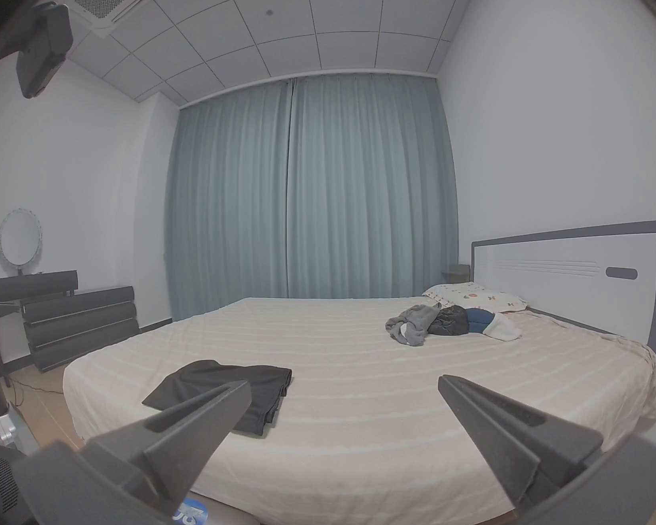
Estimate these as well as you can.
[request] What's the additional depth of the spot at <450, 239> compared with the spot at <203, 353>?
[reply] 121 centimetres
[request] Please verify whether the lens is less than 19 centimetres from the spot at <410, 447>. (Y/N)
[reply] N
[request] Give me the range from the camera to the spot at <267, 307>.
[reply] 137 centimetres
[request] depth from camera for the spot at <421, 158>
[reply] 184 centimetres
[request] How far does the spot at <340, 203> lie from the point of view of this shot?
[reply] 191 centimetres
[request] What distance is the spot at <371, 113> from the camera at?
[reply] 189 centimetres
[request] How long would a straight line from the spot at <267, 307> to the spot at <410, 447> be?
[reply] 125 centimetres
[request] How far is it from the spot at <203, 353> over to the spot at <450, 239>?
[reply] 209 centimetres
